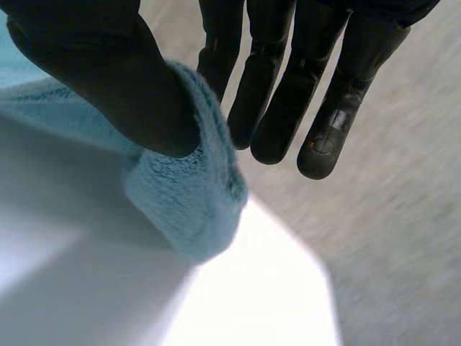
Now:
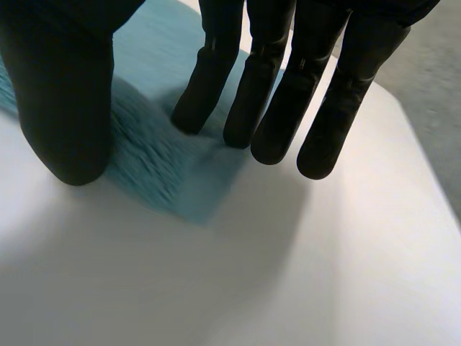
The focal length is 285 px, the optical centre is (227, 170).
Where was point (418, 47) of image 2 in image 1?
[347, 234]
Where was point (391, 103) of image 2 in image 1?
[322, 286]
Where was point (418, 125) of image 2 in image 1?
[342, 295]
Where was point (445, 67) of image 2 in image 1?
[366, 255]
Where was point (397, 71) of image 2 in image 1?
[330, 248]
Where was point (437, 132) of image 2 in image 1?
[357, 304]
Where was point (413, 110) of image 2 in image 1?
[339, 282]
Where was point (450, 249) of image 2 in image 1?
out of view
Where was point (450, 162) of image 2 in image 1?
[365, 332]
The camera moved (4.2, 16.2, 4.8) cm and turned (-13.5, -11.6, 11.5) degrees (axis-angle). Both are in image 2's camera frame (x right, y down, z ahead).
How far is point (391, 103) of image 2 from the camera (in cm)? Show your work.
In image 1: (322, 286)
Lens distortion: small
With the camera's turn undone = (322, 286) rotated by (13.5, 11.6, -11.5) degrees = (400, 194)
Shift in y = 194 - 103 = 91 px
Pixels from centre = 194 - 170 = 24 px
Depth = (focal length · move down - pixels from centre · move ahead) / shift = (285 · 16.2 - 24 · 4.8) / 91 = (4617 - 115.2) / 91 = 4501.8 / 91 = 49.5 cm
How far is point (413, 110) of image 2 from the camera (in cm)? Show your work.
In image 1: (339, 282)
Lens distortion: small
With the camera's turn undone = (339, 282) rotated by (13.5, 11.6, -11.5) degrees = (419, 187)
Shift in y = 187 - 110 = 77 px
Pixels from centre = 187 - 170 = 17 px
Depth = (focal length · move down - pixels from centre · move ahead) / shift = (285 · 16.2 - 17 · 4.8) / 77 = (4617 - 81.6) / 77 = 4535.4 / 77 = 58.9 cm
